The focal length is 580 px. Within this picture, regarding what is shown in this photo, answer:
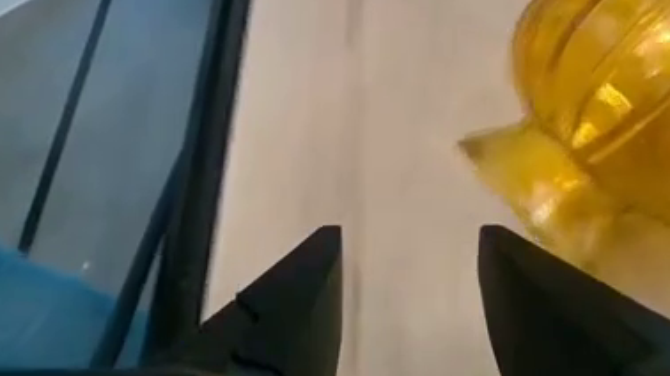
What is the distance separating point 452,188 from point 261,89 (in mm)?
87

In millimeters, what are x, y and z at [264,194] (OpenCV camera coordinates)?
(-21, 2, 181)

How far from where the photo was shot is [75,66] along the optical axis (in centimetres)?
217.3

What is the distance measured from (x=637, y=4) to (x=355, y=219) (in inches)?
3.59

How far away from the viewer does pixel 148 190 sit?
1603 mm

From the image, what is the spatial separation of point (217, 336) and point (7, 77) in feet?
9.142

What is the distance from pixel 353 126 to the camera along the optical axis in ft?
0.572

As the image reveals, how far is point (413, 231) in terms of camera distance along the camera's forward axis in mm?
148

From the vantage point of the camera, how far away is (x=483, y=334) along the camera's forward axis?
0.420 ft

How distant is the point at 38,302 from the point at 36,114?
1.657 m

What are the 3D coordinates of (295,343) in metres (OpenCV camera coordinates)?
(-0.004, 0.017, 0.065)

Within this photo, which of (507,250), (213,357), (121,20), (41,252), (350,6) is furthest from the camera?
(121,20)

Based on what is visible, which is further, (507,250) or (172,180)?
(172,180)

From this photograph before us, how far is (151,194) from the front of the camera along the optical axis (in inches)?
62.61

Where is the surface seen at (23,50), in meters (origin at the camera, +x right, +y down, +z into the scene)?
(-1.334, -0.592, 2.491)

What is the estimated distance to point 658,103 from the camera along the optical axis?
0.283ft

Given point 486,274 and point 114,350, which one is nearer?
point 486,274

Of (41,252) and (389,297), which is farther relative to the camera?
(41,252)

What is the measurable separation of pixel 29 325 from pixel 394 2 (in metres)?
0.693

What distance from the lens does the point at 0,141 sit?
2208 millimetres

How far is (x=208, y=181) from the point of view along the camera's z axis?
19.7 cm

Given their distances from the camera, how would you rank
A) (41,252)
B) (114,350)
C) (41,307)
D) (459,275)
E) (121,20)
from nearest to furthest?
(459,275)
(114,350)
(41,307)
(41,252)
(121,20)
